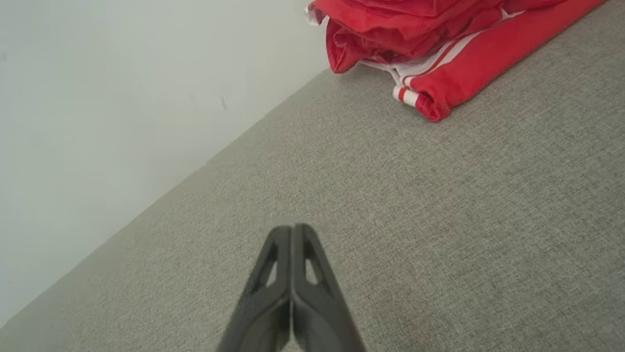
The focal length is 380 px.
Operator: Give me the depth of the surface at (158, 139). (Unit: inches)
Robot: Approximately 23.3 inches.
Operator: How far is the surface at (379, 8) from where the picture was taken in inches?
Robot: Approximately 10.4 inches.
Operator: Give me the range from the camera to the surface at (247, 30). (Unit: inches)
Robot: Approximately 21.4 inches.
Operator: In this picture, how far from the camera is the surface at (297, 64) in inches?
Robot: Approximately 22.6 inches.
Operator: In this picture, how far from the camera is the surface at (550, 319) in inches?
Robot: Approximately 5.2 inches.
